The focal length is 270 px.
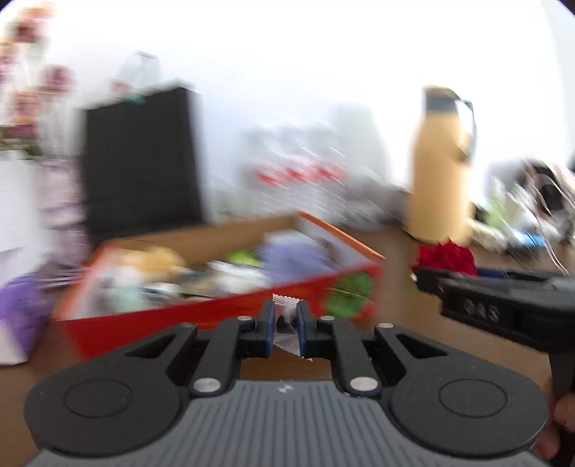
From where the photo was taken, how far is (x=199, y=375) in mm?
62

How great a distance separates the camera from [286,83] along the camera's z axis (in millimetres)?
518

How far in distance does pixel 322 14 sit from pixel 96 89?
563 millimetres

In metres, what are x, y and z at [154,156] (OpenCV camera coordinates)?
(-0.238, -0.152, 0.428)

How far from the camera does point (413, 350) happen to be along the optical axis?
0.257 ft

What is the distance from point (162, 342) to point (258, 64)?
1.928 feet

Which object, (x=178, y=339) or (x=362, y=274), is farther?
(x=362, y=274)

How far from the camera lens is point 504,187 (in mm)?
693

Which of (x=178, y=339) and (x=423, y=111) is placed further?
(x=423, y=111)

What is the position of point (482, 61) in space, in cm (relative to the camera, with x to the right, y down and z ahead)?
(63.3, -57.4, 53.8)

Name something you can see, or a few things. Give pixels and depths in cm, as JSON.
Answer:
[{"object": "red box", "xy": [201, 313], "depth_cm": 20.7}, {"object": "small white sachet", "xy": [286, 323], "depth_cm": 13.2}, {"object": "yellow flask", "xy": [440, 169], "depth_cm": 41.6}, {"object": "black bag", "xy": [140, 162], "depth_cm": 42.8}]

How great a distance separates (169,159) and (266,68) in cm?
29.2

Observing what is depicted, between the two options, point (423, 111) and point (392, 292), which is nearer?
point (392, 292)

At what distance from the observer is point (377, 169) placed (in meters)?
0.61

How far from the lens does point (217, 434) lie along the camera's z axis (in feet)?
0.14

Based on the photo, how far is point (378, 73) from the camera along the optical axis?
1.748 ft

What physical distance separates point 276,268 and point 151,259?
18.2cm

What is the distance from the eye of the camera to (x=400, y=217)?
1.996 feet
